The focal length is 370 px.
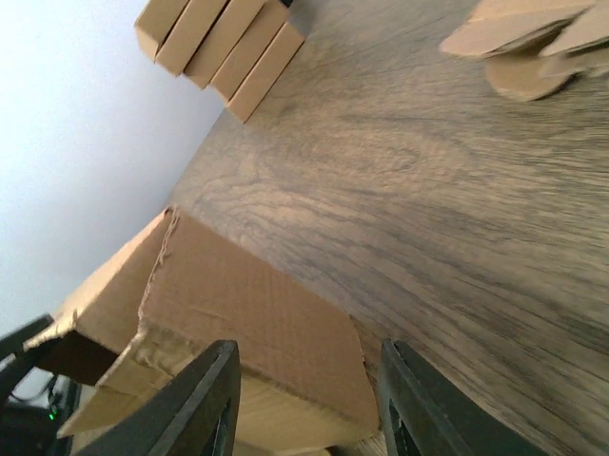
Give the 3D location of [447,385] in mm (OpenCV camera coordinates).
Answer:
(26, 28, 67)

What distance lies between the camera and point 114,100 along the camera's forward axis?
0.664 meters

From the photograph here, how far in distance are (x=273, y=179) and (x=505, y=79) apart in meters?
0.202

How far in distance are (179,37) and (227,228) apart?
0.816 ft

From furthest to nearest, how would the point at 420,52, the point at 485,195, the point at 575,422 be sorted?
the point at 420,52, the point at 485,195, the point at 575,422

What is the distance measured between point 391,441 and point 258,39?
18.79 inches

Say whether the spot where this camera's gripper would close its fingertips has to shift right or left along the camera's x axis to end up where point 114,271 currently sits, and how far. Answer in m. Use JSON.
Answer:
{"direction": "left", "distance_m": 0.062}

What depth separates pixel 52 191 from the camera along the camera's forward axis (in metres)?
0.654

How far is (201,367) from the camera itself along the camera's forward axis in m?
0.074

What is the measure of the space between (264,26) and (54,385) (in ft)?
1.923

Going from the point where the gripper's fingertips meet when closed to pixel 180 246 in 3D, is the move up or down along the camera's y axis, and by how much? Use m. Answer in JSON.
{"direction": "up", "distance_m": 0.029}

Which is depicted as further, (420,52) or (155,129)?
(155,129)

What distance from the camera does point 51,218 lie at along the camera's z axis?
662 millimetres

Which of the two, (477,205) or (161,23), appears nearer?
(477,205)

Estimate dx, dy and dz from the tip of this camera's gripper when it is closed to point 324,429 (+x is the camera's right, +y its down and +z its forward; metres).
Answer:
(0.006, 0.035, 0.031)

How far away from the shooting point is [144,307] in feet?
0.288

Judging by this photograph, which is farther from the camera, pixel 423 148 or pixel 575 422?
pixel 423 148

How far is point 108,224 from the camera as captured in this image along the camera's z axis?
702mm

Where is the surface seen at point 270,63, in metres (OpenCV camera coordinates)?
(-0.041, -0.211, 0.473)

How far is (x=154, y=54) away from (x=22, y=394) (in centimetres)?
59.0

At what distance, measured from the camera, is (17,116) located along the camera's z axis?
61.1cm

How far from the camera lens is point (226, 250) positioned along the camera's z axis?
0.132 meters

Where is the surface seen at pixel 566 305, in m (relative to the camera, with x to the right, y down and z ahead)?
(0.074, 0.022, 0.103)

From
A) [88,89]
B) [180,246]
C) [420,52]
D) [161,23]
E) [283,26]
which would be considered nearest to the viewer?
[180,246]

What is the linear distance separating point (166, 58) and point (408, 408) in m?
0.471

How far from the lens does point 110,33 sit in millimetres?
640

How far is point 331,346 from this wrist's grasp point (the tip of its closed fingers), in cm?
4.5
